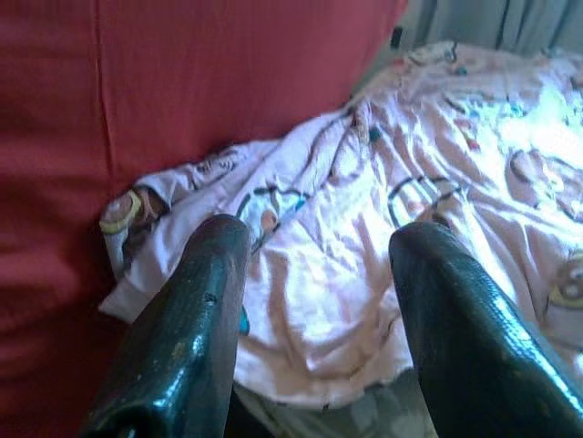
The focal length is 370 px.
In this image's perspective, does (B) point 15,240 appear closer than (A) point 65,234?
Yes

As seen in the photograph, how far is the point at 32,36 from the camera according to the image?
0.875ft

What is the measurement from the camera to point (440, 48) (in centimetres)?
116.9

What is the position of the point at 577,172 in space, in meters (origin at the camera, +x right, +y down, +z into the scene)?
(0.565, -0.090, 0.716)

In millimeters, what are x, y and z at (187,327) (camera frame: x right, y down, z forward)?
(-17, 18, 59)

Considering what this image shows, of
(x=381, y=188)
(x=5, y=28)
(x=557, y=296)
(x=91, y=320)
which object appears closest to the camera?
(x=5, y=28)

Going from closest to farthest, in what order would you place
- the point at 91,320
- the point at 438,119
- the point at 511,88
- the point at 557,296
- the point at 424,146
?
the point at 557,296
the point at 91,320
the point at 424,146
the point at 438,119
the point at 511,88

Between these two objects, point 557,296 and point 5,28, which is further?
point 557,296

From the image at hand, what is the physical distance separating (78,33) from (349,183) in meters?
0.42

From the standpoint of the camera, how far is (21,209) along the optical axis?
0.34 metres

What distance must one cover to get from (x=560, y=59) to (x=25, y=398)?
4.926 ft

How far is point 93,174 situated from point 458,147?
656mm

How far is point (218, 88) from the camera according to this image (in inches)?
18.67

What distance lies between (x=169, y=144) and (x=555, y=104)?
97.2 centimetres

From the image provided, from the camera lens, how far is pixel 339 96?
789 mm

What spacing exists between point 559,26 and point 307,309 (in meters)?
1.44

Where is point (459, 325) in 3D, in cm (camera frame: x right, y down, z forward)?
(2.9, 1.9, 6.3)

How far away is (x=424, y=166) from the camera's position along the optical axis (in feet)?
2.25

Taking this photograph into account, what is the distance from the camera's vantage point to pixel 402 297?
0.10 meters

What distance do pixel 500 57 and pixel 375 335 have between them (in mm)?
1141

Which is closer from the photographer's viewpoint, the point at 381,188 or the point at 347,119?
the point at 381,188

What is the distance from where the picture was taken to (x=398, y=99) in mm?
890

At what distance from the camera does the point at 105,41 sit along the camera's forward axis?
12.29 inches
